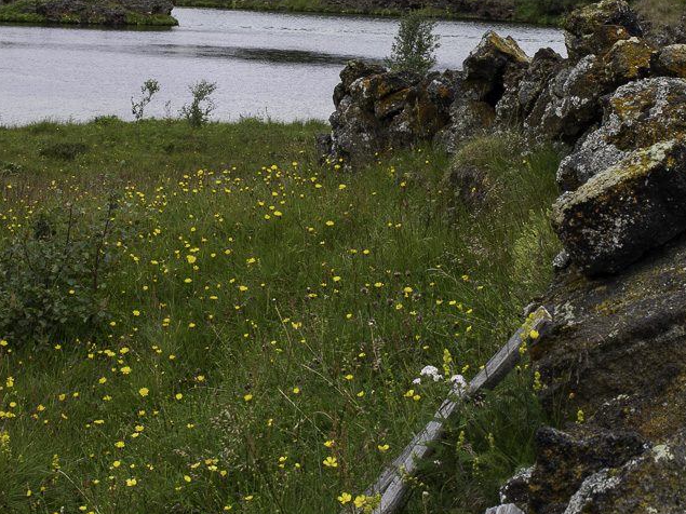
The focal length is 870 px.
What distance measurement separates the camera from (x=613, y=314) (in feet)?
14.1

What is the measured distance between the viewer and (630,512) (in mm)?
2550

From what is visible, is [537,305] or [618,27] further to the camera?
[618,27]

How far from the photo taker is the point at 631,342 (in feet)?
13.2

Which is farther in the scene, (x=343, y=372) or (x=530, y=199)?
(x=530, y=199)

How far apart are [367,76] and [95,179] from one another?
576cm

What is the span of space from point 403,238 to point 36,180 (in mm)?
12281

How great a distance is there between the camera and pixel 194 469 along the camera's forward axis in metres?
4.99

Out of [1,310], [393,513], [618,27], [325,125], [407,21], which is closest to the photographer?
[393,513]

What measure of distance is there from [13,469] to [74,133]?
22614 mm

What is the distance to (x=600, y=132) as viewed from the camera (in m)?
7.42

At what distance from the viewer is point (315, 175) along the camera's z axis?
13.2 meters

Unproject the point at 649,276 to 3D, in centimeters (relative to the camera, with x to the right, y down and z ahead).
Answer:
(154, 8, 454)

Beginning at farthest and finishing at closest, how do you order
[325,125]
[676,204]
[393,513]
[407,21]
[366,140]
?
[407,21]
[325,125]
[366,140]
[676,204]
[393,513]

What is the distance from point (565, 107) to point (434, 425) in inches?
270

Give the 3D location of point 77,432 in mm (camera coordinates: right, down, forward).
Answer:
(-1878, 1209, 6275)

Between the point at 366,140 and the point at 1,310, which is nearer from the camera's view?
the point at 1,310

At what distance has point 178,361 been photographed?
7.14 m

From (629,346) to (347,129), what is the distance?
1334cm

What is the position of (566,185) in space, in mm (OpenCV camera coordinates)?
(1765, -594, 6997)

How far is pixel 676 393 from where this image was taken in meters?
3.67

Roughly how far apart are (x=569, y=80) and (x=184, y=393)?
619 centimetres

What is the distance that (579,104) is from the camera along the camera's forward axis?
987 cm
